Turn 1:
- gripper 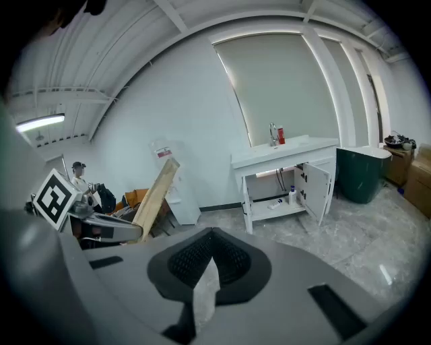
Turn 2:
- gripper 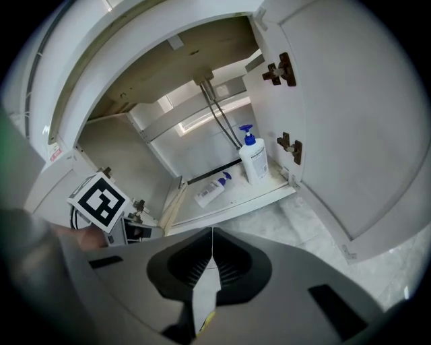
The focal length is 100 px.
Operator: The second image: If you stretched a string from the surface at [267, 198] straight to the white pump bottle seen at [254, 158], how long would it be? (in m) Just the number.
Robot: 0.145
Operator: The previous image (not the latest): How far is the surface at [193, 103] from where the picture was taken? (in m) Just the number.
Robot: 1.160
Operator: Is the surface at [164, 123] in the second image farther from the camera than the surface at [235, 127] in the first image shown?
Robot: no
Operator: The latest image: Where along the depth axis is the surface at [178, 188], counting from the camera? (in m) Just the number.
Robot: 0.552
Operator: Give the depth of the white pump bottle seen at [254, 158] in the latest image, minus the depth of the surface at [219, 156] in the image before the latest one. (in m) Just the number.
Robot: -1.067
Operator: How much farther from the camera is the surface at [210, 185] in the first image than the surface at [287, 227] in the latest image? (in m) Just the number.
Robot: 1.160
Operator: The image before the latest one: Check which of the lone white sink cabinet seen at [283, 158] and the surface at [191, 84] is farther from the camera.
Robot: surface at [191, 84]
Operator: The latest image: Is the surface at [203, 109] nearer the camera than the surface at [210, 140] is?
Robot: yes
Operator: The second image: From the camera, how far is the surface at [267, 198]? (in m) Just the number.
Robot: 0.319
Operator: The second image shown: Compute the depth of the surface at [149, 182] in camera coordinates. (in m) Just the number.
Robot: 0.458
